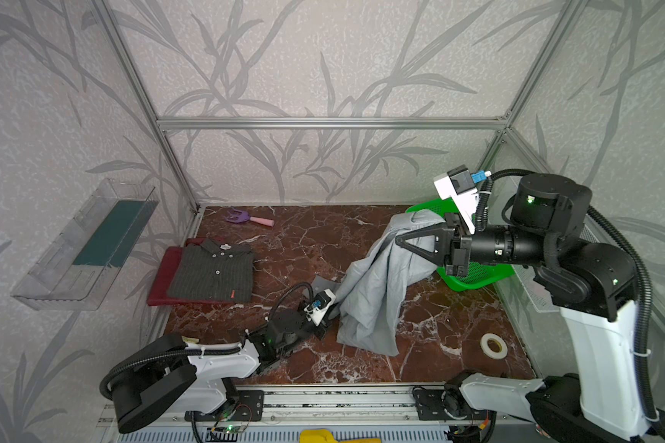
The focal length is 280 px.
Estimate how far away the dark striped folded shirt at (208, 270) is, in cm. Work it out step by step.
Edge pixels: (173, 265), (244, 274)
Real size ≈ 23.6 cm
Apparent size = √((244 − 173)² + (274 − 265)²) = 72 px
Depth = focal length × real size ÷ apparent size = 280 × 23.6 ÷ 72 = 91.8 cm
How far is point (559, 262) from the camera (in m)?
0.347
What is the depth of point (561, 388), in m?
0.453
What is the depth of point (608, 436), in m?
0.365
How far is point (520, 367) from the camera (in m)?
0.824
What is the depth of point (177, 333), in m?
0.486
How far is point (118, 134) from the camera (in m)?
0.820
